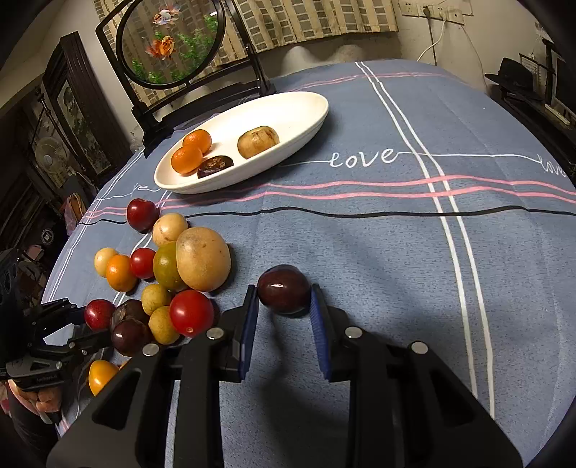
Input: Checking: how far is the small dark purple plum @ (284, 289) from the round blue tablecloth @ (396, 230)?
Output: 0.083 meters.
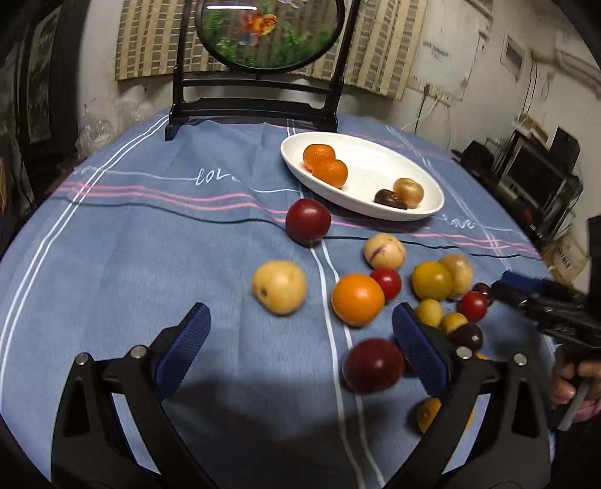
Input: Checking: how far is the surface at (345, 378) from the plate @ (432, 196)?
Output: 0.302 meters.
